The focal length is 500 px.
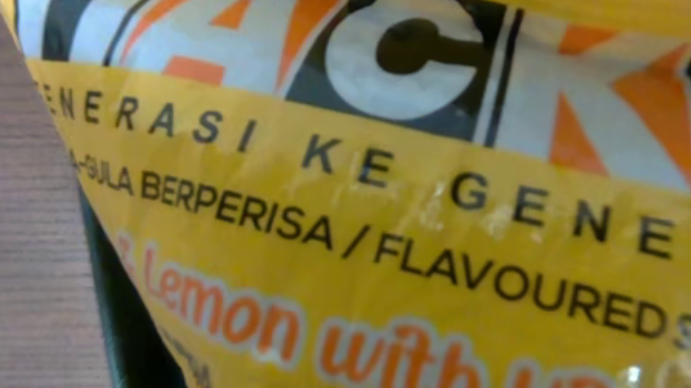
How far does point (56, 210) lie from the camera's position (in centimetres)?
16.3

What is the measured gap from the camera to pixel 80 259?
0.554ft

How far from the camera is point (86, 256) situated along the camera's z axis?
16.8cm

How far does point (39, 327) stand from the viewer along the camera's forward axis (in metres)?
0.176

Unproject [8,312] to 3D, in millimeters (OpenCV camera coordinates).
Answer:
(-114, 40, 174)

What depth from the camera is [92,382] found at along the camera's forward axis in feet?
0.603

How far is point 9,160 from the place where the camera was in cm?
15.7

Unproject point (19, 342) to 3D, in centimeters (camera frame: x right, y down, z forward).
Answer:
(-11.3, 5.2, 17.8)

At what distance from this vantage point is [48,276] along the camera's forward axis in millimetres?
170

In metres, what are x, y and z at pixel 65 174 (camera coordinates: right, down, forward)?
(-0.087, -0.006, 0.159)

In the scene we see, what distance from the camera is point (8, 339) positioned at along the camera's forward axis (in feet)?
0.580

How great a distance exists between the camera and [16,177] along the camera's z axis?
0.159 m
